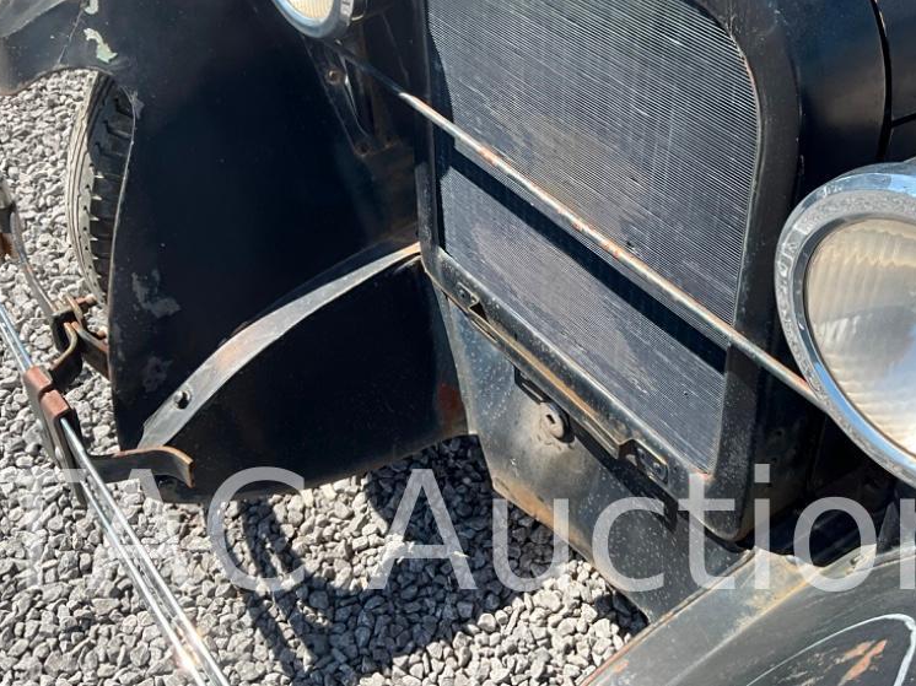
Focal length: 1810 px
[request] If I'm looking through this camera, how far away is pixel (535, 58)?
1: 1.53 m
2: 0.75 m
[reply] 1
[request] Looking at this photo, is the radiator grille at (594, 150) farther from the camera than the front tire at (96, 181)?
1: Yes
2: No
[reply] 2
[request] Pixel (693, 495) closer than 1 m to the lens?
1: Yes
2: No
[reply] 2
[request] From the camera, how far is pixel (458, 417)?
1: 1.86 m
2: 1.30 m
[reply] 1
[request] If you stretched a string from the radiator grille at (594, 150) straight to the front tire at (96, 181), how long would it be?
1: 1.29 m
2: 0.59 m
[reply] 2
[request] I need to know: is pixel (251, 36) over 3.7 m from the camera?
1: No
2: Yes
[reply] 1
